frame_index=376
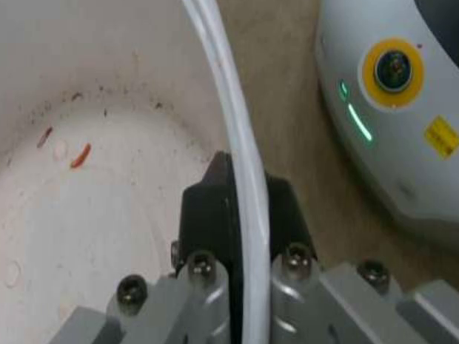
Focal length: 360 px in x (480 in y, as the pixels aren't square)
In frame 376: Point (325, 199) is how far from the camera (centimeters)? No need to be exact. 76
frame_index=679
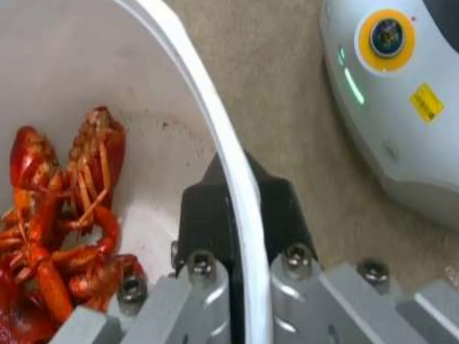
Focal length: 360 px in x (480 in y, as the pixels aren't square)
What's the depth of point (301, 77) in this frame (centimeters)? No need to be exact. 85
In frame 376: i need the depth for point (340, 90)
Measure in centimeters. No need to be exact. 61
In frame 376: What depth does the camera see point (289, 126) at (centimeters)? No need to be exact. 80
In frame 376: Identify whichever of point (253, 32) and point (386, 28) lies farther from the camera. point (253, 32)
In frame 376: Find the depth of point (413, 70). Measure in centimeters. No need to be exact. 53
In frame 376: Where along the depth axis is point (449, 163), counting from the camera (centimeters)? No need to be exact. 52
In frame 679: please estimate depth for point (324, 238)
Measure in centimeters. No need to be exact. 78
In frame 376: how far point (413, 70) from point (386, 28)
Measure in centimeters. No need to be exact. 6
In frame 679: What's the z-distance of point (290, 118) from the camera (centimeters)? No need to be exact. 84
